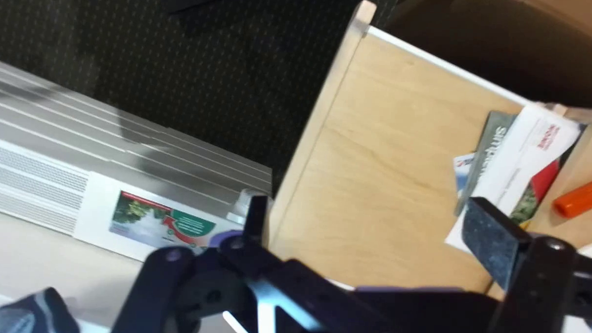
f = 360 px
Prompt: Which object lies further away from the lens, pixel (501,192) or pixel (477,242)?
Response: pixel (501,192)

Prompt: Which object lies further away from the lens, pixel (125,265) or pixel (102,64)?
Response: pixel (102,64)

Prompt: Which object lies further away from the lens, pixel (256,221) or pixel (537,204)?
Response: pixel (537,204)

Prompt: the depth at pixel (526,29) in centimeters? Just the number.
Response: 51.9

